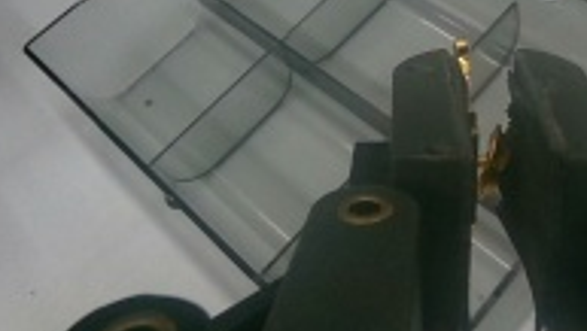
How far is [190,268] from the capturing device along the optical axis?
0.24 metres

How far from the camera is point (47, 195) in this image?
0.907 ft

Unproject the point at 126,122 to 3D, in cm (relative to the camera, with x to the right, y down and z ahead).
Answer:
(-6.4, -1.8, 27.9)

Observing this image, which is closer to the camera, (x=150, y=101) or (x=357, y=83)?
(x=357, y=83)

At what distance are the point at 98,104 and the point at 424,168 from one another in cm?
22.7

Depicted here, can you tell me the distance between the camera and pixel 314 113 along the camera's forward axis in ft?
0.81

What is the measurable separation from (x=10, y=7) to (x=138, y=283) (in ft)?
0.55

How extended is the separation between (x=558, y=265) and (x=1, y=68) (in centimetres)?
29.4

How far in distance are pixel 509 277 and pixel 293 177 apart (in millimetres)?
85

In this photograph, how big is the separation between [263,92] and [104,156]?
0.07m

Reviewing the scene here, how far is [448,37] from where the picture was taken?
242 mm

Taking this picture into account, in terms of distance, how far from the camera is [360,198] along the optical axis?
0.08 m

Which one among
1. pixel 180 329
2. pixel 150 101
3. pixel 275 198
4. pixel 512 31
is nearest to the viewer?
pixel 180 329

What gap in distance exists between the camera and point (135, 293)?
0.816ft

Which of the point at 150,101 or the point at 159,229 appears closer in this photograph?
the point at 159,229

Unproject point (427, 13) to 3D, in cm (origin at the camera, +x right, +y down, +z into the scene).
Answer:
(5.2, -5.9, 24.9)

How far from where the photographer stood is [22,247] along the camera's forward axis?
0.882ft

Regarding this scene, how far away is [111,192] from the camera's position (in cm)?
26.6

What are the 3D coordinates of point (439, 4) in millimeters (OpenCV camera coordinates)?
(56, -62, 247)

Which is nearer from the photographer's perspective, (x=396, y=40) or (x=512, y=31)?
(x=512, y=31)

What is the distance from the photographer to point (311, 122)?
0.805 feet

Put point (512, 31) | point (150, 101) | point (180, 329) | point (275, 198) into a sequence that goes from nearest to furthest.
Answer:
point (180, 329), point (512, 31), point (275, 198), point (150, 101)
